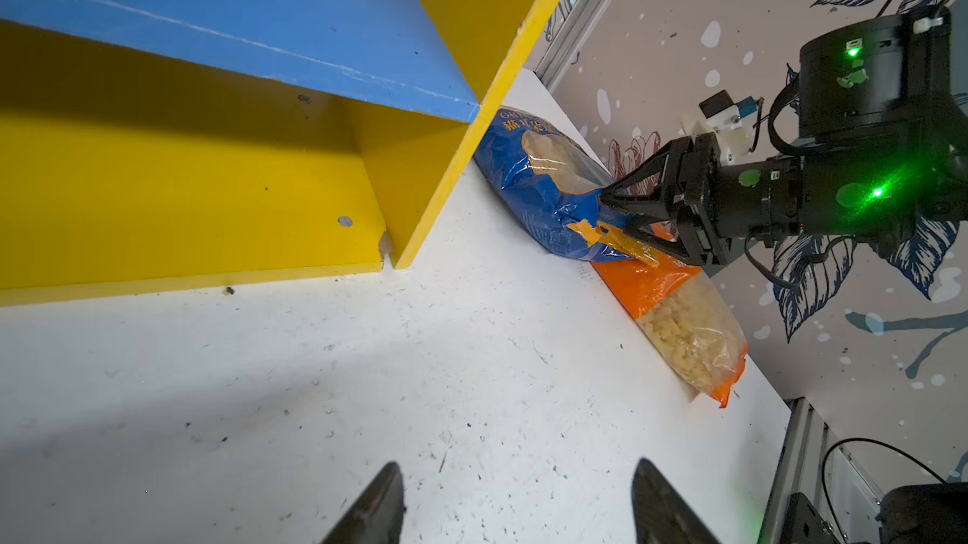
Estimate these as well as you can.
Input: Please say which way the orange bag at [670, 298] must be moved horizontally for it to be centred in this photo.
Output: left
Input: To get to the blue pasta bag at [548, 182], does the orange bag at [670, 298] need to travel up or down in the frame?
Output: up
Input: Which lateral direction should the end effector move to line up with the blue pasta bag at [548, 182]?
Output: right
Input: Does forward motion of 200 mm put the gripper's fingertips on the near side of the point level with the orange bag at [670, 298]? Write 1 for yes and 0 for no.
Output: 1
